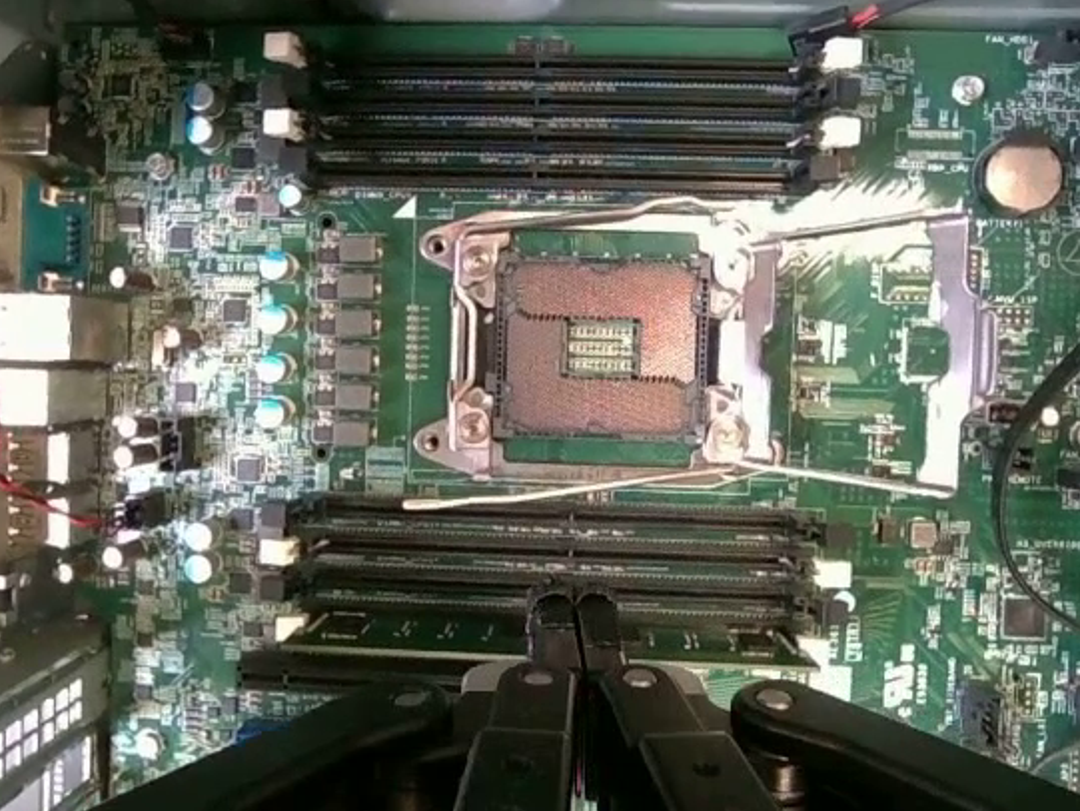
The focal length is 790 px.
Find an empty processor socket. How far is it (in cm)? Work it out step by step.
Location: (601, 344)
Opposite edges: (495, 345), (704, 349)
Apparent span = sqrt((704 - 495)^2 + (349 - 345)^2) = 209 px
Physical span ≈ 5.8 cm
Distance = focal length * physical span / apparent span = 790 * 5.8 / 209 = 21.9 cm
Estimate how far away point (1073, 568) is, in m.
0.215
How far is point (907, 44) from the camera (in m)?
0.215
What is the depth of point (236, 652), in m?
0.230
